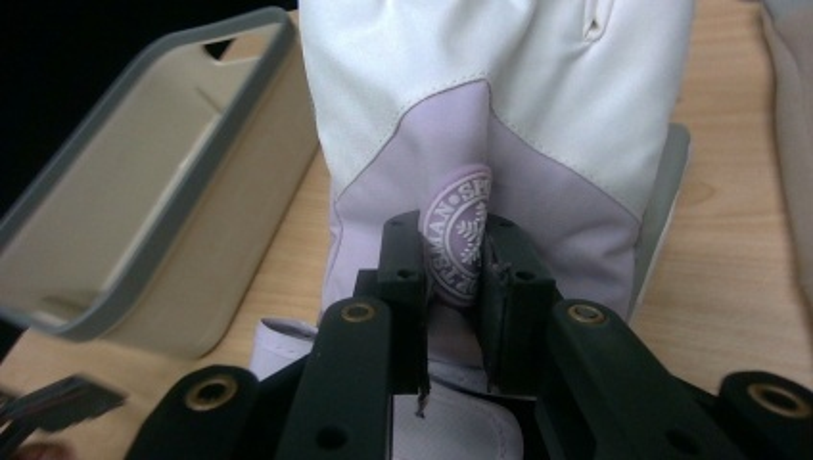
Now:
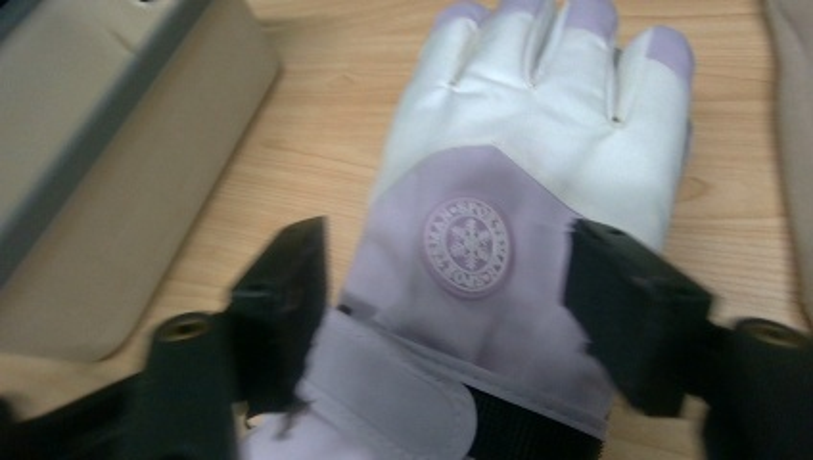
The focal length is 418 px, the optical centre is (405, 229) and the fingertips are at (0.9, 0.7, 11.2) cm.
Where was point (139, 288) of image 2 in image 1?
[229, 297]
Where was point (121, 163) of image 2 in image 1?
[217, 195]
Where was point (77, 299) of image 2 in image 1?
[186, 305]
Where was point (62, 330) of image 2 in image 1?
[175, 329]
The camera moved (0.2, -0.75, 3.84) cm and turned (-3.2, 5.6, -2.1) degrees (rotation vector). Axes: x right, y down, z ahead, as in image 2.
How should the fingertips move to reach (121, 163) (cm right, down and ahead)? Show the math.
In image 1: (217, 195)
Lens distortion: small
With the camera's turn undone = (217, 195) rotated by (3.2, -5.6, 2.1) degrees = (166, 161)
Disparity in x = 166 - 121 = 45 px
Pixels from centre = 166 - 405 = -239 px
Depth = (focal length * move right - pixels from centre * move ahead) / disparity = (418 * 0.2 - (-239) * 3.84) / 45 = (83.6 - (-917.76)) / 45 = 1001.36 / 45 = 22.3 cm
Right of the camera = (x - centre x) * depth / focal length = (121 - 405) * 22.3 / 418 = -15.2 cm
Down from the camera = (y - centre y) * depth / focal length = (163 - 229) * 22.3 / 418 = -3.5 cm
Offset = (right, down, depth) - fingertips = (-15.2, -3.5, 22.3) - (0.9, 0.7, 11.2) = (-16.1, -4.2, 11.1) cm
Is that point where the fingertips would close? no
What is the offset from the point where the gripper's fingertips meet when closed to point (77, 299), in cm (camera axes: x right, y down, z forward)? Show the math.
In image 1: (186, 305)
Lens distortion: small
With the camera's turn undone = (186, 305) rotated by (3.2, -5.6, 2.1) degrees = (131, 276)
Disparity in x = 131 - 77 = 54 px
Pixels from centre = 131 - 405 = -274 px
Depth = (focal length * move right - pixels from centre * move ahead) / disparity = (418 * 0.2 - (-274) * 3.84) / 54 = (83.6 - (-1052.16)) / 54 = 1135.76 / 54 = 21.0 cm
Right of the camera ≈ -16.7 cm
Down from the camera ≈ 3.6 cm
Offset = (right, down, depth) - fingertips = (-16.7, 3.6, 21.0) - (0.9, 0.7, 11.2) = (-17.6, 2.9, 9.8) cm
Is that point where the fingertips would close? no
